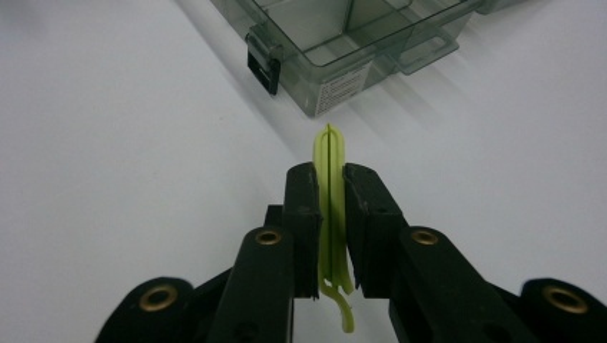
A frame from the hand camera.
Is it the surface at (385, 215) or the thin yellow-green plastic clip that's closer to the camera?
Going with the surface at (385, 215).
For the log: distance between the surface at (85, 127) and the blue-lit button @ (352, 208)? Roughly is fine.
I don't see a blue-lit button.
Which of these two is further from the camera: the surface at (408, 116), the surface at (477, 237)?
The surface at (408, 116) is deeper.
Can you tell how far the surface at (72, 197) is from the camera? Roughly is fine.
That's 15 centimeters.
